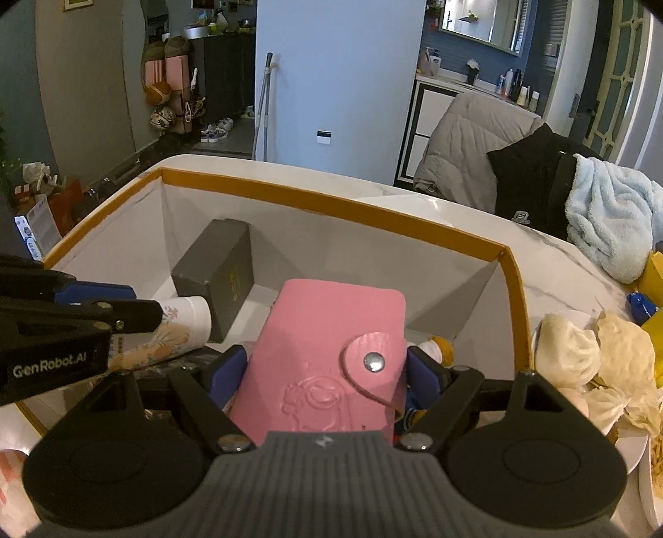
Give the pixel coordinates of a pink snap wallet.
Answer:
(331, 331)

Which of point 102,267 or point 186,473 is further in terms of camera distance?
point 102,267

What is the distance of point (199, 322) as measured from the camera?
0.667 feet

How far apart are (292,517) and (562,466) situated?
51 millimetres

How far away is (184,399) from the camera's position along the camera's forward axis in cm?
7.0

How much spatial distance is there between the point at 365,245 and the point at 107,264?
0.228 metres

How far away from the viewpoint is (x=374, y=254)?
0.839ft

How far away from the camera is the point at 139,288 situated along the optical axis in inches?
10.16

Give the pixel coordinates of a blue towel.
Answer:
(609,215)

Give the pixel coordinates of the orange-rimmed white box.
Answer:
(331,206)

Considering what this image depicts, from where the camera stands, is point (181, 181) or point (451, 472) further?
point (181, 181)

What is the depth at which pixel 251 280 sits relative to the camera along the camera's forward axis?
0.289m

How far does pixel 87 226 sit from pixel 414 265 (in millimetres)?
276

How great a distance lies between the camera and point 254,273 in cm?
29.0

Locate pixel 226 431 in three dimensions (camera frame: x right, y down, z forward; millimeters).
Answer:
(-25, 33, 61)

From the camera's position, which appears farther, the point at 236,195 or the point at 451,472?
the point at 236,195

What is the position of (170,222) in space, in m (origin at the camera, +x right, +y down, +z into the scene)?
(-0.171, -0.063, 0.278)

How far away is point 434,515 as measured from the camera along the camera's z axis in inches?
1.46

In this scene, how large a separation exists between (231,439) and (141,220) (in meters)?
0.267

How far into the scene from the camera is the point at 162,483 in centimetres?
4.0
